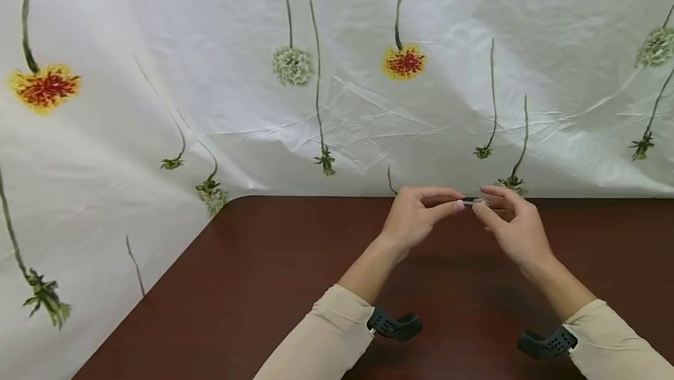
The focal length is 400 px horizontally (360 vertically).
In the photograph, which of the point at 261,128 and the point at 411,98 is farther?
the point at 261,128

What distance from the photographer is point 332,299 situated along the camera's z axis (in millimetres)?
477

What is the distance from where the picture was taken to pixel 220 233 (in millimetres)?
872

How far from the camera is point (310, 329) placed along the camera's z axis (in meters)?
0.458

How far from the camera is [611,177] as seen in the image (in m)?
0.694

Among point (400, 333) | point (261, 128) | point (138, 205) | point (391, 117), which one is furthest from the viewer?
point (261, 128)

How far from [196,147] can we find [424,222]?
438mm

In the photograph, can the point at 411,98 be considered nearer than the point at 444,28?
No

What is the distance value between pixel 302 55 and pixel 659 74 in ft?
2.027

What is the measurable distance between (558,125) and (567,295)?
0.365m

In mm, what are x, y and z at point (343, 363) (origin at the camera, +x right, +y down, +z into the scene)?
(10, 206, 458)

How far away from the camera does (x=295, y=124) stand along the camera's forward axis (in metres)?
0.781

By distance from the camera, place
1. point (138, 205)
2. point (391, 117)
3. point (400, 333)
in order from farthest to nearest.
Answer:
point (391, 117)
point (138, 205)
point (400, 333)

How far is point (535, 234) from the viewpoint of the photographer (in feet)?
1.580

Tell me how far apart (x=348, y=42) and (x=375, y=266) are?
38.2 centimetres

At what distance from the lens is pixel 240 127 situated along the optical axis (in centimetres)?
80.5

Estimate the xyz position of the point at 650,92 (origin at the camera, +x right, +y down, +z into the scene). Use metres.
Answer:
(0.554, -0.190, 0.604)

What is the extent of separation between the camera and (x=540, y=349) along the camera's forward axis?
0.432 meters

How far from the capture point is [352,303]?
0.474 metres

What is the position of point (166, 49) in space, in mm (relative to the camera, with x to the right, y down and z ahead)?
(-278, -262, 722)

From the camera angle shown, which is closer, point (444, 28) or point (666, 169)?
point (444, 28)

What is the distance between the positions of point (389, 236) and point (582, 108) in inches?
17.44

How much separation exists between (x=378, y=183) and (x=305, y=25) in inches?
14.16
